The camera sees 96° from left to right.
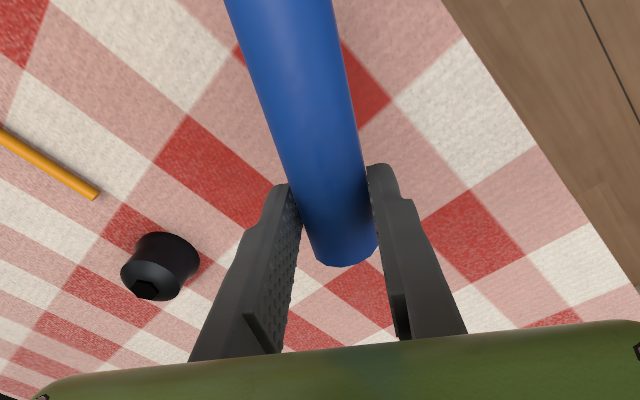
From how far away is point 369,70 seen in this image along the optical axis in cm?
25.2

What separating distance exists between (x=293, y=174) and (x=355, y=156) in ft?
0.082

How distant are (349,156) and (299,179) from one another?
0.069 ft

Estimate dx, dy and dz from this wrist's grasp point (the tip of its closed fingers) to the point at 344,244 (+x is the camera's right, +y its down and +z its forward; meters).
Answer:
(0.004, 0.029, -0.021)

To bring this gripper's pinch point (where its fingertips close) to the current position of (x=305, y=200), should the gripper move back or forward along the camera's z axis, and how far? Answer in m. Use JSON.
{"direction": "back", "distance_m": 0.029}

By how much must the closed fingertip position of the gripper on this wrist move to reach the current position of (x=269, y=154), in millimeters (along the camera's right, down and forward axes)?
(-59, -38, 153)

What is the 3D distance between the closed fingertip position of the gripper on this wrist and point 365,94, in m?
0.150

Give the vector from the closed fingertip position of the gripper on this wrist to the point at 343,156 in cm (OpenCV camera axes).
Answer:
(0.2, -0.7, -3.9)

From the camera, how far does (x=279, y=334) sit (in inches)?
3.43

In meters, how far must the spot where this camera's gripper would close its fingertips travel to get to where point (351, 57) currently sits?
0.153

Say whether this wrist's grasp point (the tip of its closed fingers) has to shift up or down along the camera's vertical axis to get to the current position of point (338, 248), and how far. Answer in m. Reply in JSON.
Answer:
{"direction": "down", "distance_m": 0.030}

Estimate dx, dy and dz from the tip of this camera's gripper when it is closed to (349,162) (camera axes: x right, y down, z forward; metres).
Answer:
(0.005, -0.005, -0.037)

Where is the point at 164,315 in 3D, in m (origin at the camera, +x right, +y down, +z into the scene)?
(-0.243, 0.180, 0.451)

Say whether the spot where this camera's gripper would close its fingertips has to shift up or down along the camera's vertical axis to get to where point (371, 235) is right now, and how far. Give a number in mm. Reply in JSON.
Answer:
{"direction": "down", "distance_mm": 25}

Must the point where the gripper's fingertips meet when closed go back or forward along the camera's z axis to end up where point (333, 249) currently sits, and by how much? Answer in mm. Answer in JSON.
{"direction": "back", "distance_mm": 19}

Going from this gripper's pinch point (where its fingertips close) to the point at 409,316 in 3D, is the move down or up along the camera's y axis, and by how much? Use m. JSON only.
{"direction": "down", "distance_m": 0.036}

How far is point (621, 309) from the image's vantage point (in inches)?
15.49

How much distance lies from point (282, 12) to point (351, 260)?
0.318ft

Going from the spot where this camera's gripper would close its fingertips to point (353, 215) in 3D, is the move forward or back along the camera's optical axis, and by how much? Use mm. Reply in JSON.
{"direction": "back", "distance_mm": 26}

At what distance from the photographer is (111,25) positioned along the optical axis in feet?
0.800
